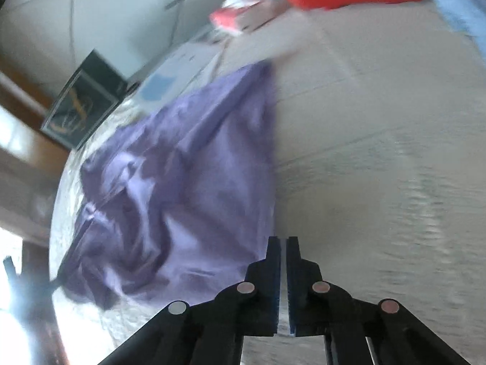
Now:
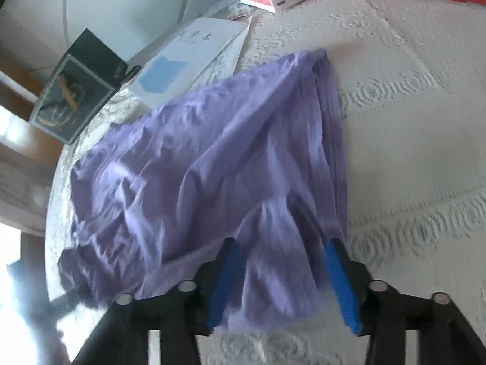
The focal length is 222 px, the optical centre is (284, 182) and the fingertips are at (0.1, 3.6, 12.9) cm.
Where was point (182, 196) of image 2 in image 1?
[170, 163]
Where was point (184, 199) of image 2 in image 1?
[171, 165]
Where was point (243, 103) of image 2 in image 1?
[213, 101]
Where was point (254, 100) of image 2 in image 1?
[220, 98]
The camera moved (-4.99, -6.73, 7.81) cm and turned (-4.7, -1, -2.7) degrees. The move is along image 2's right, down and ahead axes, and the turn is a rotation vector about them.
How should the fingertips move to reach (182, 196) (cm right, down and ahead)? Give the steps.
Match in image 1: (170, 163)
Lens distortion: too large to triangulate
Estimated depth ≈ 18.7 cm
Right of the camera ≈ -9.3 cm
Down from the camera ≈ 1.3 cm
Offset = (right, down, depth) - fingertips = (-9.3, 1.3, 18.7) - (0.1, 3.6, 12.9) = (-9.4, -2.3, 5.8) cm
Between the fingers? no
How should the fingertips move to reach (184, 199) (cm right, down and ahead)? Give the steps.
Match in image 1: (171, 165)
Lens distortion: too large to triangulate
Estimated depth ≈ 18.6 cm
Right of the camera ≈ -9.0 cm
Down from the camera ≈ 1.5 cm
Offset = (right, down, depth) - fingertips = (-9.0, 1.5, 18.6) - (0.1, 3.6, 12.9) = (-9.1, -2.1, 5.7) cm
Between the fingers? no
